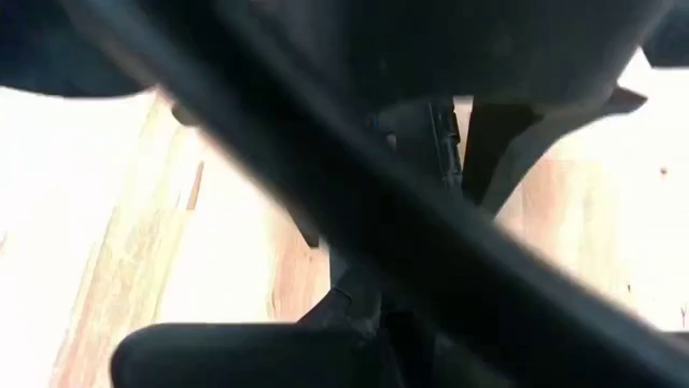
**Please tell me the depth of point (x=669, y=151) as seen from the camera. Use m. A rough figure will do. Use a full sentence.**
The camera is separated from point (x=669, y=151) by 0.12 meters.

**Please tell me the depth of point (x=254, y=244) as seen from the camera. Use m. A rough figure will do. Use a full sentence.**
The camera is separated from point (x=254, y=244) by 0.14 meters.

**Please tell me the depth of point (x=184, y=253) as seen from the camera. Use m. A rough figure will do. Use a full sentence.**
The camera is separated from point (x=184, y=253) by 0.14 meters.

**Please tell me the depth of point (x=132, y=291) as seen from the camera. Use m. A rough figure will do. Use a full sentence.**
The camera is separated from point (x=132, y=291) by 0.14 meters.

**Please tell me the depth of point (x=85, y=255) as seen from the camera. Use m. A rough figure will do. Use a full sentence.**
The camera is separated from point (x=85, y=255) by 0.15 meters.

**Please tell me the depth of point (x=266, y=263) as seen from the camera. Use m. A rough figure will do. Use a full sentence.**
The camera is separated from point (x=266, y=263) by 0.14 meters.

